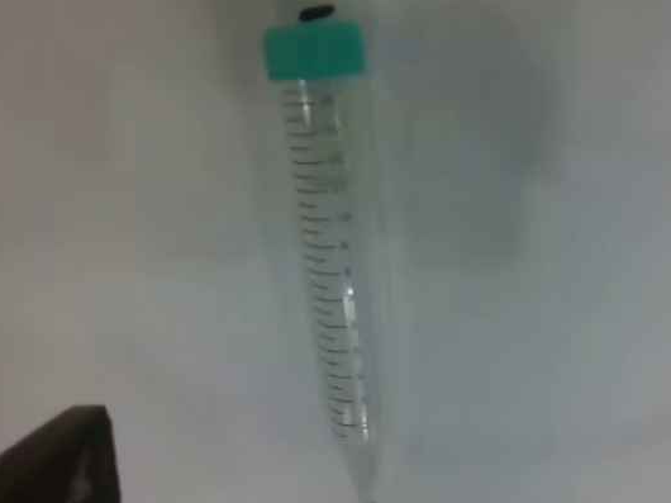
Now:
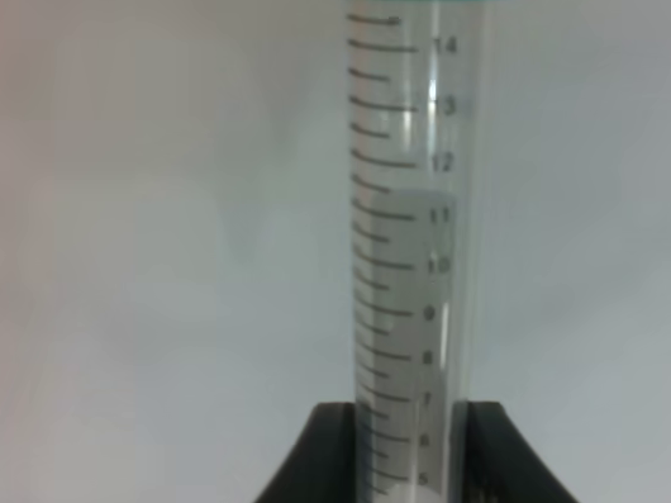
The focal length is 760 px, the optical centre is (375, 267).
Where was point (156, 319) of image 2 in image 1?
[107, 396]
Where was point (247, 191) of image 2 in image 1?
[194, 240]
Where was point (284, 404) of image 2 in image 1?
[267, 482]
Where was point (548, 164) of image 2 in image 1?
[560, 175]
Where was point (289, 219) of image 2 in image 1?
[247, 269]
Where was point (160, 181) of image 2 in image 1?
[89, 238]
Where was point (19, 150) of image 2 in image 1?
out of view
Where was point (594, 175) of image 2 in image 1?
[619, 184]
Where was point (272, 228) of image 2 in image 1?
[229, 281]
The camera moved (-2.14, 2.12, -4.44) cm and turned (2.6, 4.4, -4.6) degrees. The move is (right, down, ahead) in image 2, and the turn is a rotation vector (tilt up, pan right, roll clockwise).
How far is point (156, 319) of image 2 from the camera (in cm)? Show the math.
Match in image 1: (107, 396)
Lens distortion: small
Corrected for the turn = (107, 396) rotated by (-2.6, -4.4, 4.6) degrees = (25, 411)
Disparity in x = 25 - 156 = -131 px
Pixels from centre = 25 - 375 = -350 px
Depth = (focal length × move right - pixels from centre × move ahead) / disparity = (760 × (-2.14) - (-350) × (-4.44)) / (-131) = (-1626.4 - 1554) / (-131) = -3180.4 / (-131) = 24.3 cm
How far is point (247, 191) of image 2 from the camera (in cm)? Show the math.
Match in image 1: (194, 240)
Lens distortion: small
Corrected for the turn = (194, 240) rotated by (-2.6, -4.4, 4.6) degrees = (133, 257)
Disparity in x = 133 - 247 = -114 px
Pixels from centre = 133 - 375 = -242 px
Depth = (focal length × move right - pixels from centre × move ahead) / disparity = (760 × (-2.14) - (-242) × (-4.44)) / (-114) = (-1626.4 - 1074.48) / (-114) = -2700.88 / (-114) = 23.7 cm
